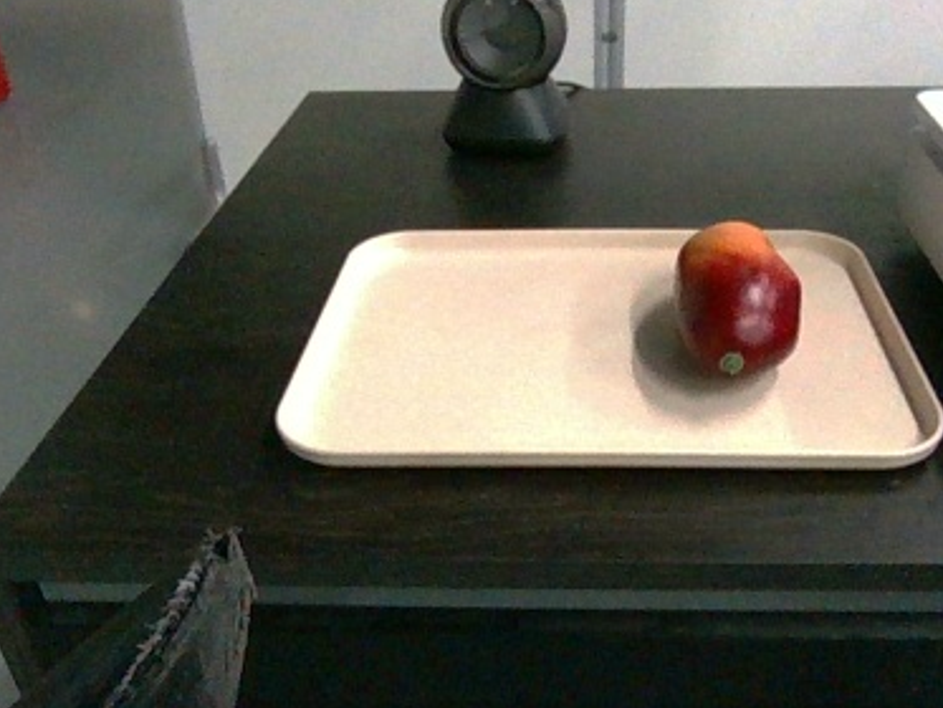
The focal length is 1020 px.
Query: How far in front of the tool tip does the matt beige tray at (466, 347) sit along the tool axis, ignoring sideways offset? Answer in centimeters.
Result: About 37.8 cm
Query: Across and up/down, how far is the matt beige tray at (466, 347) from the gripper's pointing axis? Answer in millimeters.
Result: 59 mm to the left, 207 mm down
